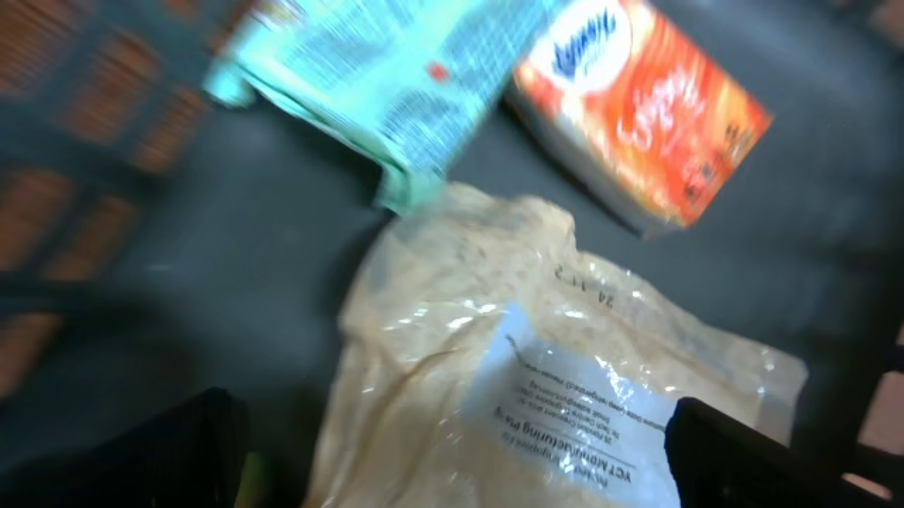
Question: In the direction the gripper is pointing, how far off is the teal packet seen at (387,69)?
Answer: Approximately 7.3cm.

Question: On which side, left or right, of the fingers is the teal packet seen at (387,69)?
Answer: left

